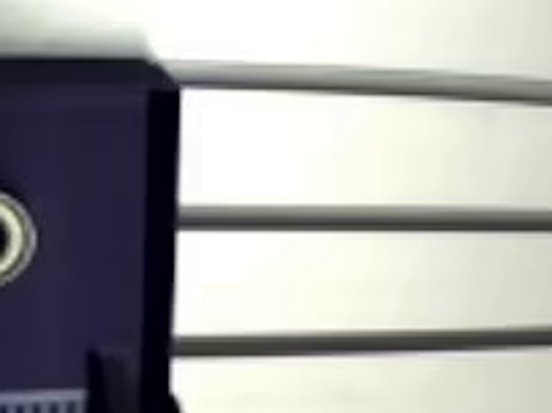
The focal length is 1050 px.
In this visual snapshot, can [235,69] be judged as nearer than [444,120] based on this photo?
Yes

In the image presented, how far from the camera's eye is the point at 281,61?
1.132ft

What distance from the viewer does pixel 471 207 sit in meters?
0.392

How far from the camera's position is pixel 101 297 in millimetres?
351

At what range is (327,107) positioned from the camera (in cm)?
35.7

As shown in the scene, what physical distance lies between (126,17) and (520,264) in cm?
18.2

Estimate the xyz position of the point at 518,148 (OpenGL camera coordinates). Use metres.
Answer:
(0.091, 0.022, -0.383)

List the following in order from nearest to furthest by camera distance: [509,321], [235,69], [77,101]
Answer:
[77,101] < [235,69] < [509,321]

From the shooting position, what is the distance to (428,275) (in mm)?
391

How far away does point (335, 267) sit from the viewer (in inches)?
14.93

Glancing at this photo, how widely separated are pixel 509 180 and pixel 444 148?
3.2 centimetres

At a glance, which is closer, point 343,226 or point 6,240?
point 6,240

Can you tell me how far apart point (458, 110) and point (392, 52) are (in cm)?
3.4

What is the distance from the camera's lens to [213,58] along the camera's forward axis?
13.34 inches

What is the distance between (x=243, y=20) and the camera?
1.107 feet

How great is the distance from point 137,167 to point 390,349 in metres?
0.130

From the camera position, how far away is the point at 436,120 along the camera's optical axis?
14.55 inches

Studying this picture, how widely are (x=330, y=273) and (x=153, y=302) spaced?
0.227 ft

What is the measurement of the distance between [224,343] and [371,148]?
0.296ft

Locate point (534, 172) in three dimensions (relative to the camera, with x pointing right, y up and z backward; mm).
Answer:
(99, 13, -389)

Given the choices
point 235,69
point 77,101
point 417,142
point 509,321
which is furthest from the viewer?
point 509,321

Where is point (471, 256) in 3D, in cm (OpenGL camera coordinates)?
(7.5, -1.8, -39.4)

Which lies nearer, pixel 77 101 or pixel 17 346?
pixel 77 101
